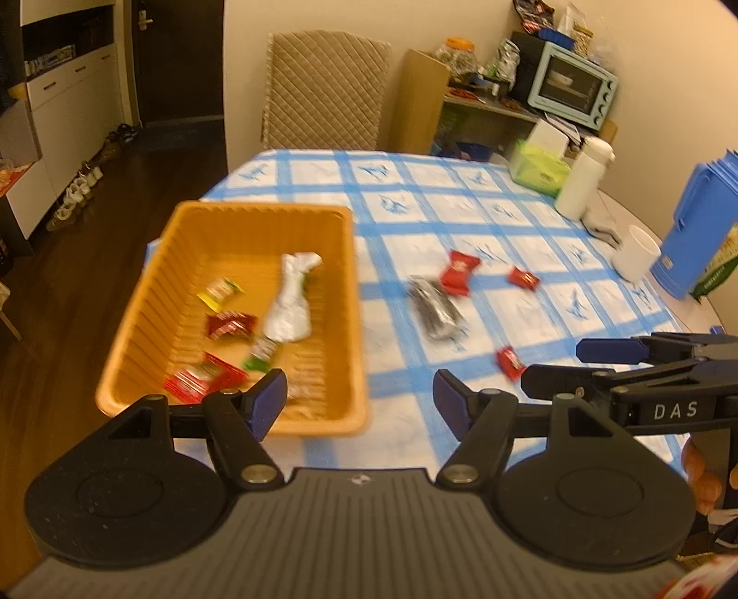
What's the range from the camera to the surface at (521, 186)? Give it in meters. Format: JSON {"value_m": 0.688}
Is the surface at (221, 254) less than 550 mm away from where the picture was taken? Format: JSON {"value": true}
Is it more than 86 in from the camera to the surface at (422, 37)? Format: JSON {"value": false}
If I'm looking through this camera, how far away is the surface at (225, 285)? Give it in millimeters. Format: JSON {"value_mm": 367}
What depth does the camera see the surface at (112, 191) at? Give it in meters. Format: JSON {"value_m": 1.726}
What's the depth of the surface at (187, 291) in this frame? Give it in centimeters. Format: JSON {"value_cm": 36.2}
